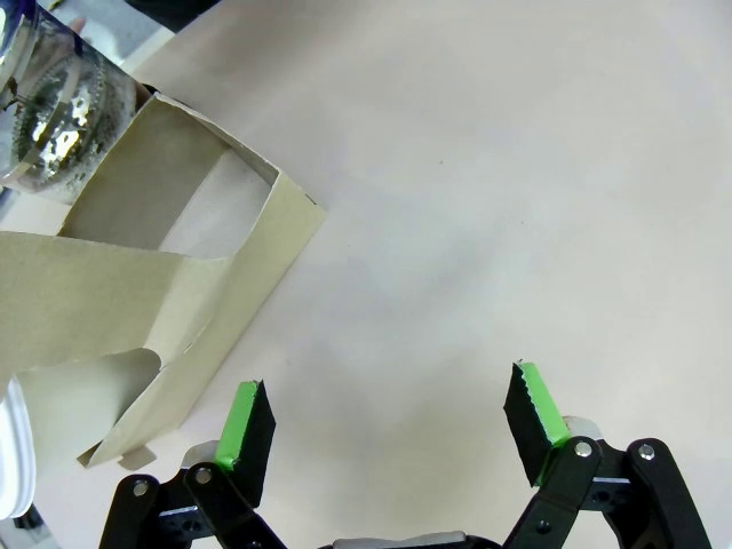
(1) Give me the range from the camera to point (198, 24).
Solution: 27.5 cm
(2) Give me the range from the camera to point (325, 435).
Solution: 24.2 cm
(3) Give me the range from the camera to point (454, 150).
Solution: 24.0 cm
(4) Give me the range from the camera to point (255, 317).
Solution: 25.3 cm
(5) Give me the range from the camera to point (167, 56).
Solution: 27.7 cm
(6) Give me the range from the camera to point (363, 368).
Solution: 24.1 cm
